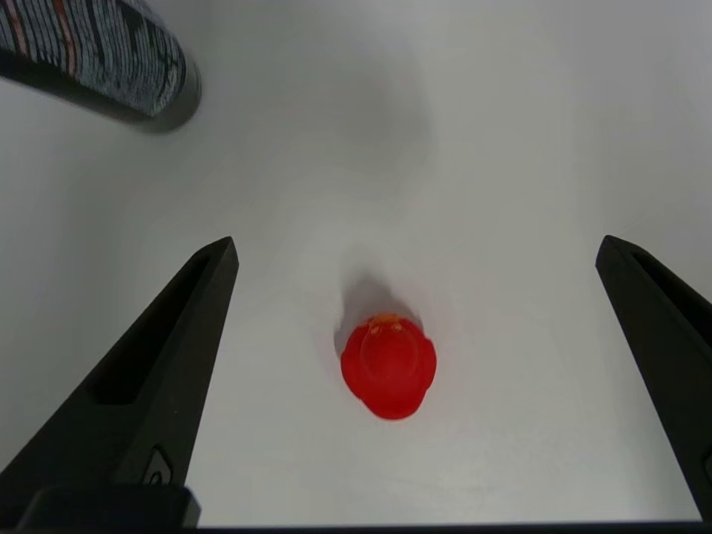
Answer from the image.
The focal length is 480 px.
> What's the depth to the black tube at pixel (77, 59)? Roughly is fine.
6in.
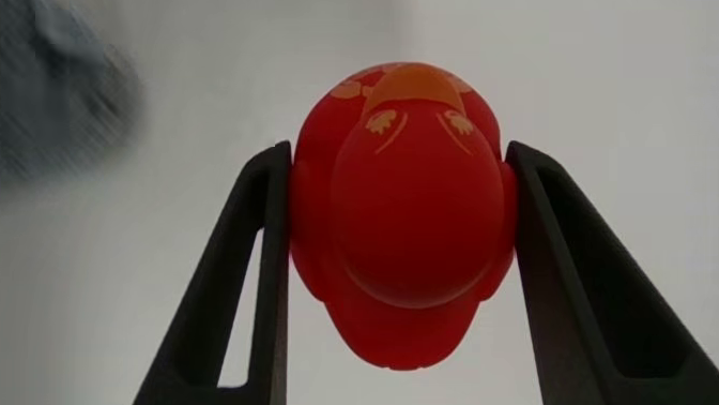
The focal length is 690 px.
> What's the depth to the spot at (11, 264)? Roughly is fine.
9in.
